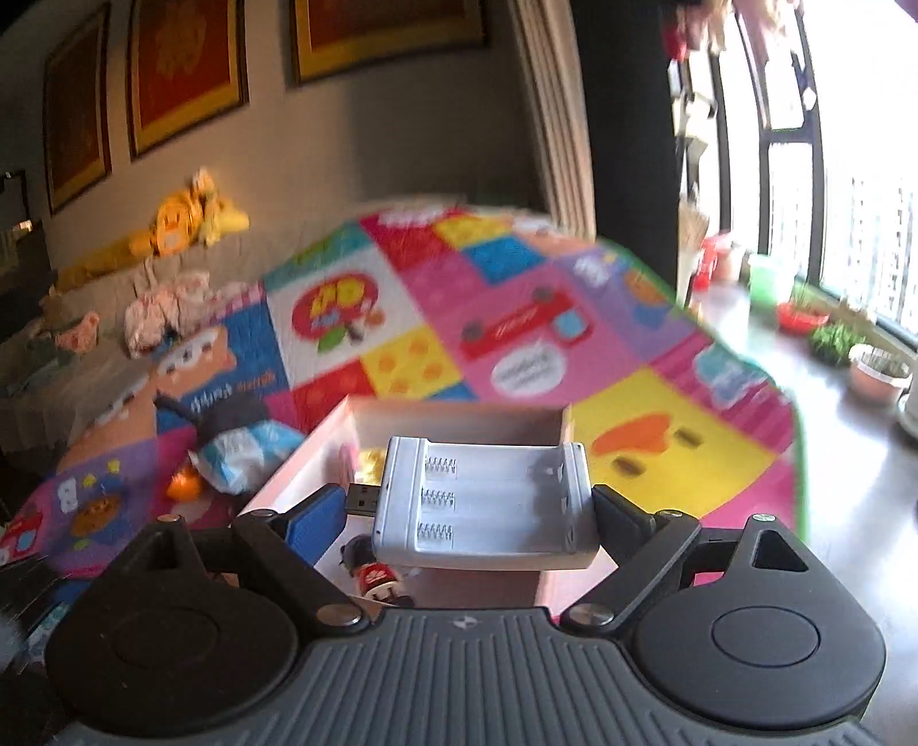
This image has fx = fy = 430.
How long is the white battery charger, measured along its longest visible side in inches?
2.5 inches
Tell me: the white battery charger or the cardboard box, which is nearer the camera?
The white battery charger
